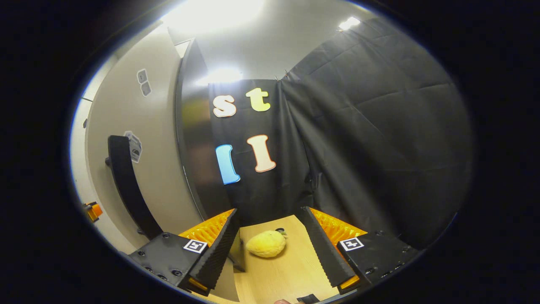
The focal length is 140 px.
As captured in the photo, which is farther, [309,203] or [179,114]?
[309,203]

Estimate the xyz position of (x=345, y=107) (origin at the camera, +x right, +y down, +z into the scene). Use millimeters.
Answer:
(404, -290, 611)

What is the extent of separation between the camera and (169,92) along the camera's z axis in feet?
0.742

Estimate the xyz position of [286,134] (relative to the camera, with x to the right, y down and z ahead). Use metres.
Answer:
(0.129, -0.191, 1.110)

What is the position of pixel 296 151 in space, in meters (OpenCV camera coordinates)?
(0.203, -0.030, 1.055)

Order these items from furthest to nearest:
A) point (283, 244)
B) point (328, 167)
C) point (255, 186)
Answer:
point (255, 186), point (328, 167), point (283, 244)

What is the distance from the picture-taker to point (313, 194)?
0.977 metres

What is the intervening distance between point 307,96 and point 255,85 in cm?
54.2

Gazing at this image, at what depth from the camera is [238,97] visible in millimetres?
1012

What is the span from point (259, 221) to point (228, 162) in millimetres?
562

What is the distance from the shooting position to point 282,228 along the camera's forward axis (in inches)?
27.42

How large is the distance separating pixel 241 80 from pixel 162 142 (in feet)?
3.724

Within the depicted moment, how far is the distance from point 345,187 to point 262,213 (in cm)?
63.9

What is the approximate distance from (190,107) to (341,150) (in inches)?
29.84

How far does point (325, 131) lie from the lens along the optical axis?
2.630ft

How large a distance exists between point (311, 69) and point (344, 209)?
1106mm

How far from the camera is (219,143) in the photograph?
2.849 ft

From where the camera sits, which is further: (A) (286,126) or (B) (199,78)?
(A) (286,126)

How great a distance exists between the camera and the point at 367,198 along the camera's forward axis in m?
0.543

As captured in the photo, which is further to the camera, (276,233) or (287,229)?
(287,229)

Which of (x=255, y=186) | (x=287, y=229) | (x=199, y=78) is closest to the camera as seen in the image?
(x=199, y=78)

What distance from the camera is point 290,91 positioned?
3.595 feet

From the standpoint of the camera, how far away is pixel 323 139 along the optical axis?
2.748ft
